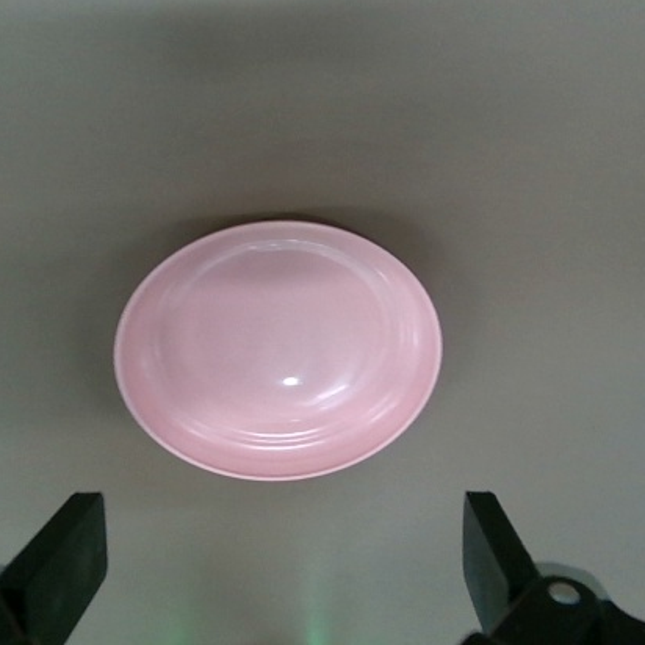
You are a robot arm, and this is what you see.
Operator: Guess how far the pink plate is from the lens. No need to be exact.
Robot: 39cm
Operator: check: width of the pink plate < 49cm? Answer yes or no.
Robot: Yes
